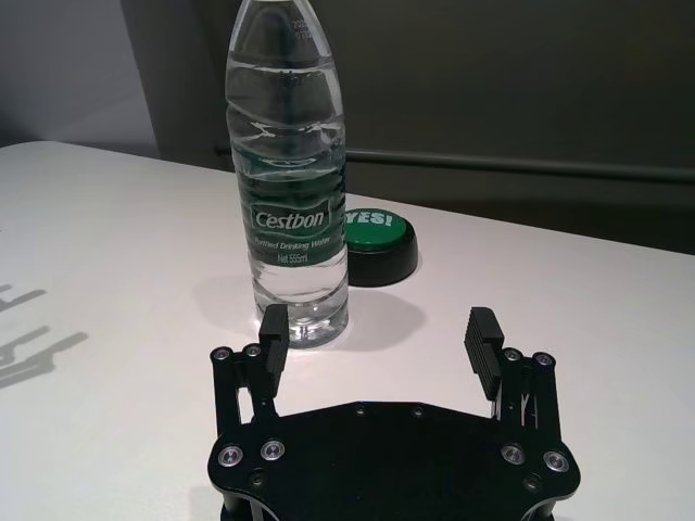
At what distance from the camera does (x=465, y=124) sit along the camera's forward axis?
0.80 meters

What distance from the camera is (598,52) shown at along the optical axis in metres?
0.68

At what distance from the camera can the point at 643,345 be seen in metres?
0.29

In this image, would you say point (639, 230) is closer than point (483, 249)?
No

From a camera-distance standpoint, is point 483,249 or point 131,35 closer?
point 483,249

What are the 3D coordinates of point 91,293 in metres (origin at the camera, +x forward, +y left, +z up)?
(0.354, 0.215, -0.024)

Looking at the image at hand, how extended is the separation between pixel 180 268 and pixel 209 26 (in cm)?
52.0

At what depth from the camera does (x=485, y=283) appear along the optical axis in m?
0.36

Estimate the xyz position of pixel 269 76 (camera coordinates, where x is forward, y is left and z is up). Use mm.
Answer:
(188, 35, 83)

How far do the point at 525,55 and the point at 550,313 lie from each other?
0.56 meters

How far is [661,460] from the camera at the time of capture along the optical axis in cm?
22.5

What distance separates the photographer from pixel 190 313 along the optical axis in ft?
1.08

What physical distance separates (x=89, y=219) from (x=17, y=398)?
0.26 m

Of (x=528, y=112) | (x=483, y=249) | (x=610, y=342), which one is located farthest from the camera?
(x=528, y=112)

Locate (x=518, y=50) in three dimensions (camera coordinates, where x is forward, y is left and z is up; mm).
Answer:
(706, -280, 357)

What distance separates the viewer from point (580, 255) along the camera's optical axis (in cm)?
38.9

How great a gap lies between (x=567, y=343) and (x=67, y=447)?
0.32m

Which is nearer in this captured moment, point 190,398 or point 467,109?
point 190,398

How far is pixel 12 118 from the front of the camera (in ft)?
2.33

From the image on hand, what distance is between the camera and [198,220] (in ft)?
1.51

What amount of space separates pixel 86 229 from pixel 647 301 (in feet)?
1.74

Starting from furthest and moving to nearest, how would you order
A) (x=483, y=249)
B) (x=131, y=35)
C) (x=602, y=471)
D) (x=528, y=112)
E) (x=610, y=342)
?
(x=528, y=112) > (x=131, y=35) > (x=483, y=249) > (x=610, y=342) > (x=602, y=471)

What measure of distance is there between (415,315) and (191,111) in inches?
22.18
